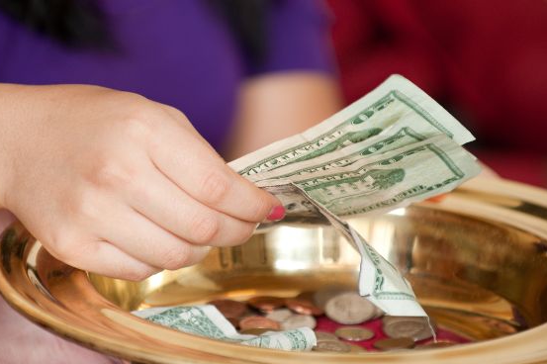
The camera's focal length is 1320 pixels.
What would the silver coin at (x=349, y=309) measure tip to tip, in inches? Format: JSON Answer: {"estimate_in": 0.9}
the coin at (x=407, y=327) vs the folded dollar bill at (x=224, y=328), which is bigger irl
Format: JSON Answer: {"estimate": "folded dollar bill"}
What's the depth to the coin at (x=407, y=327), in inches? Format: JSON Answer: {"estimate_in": 23.5}
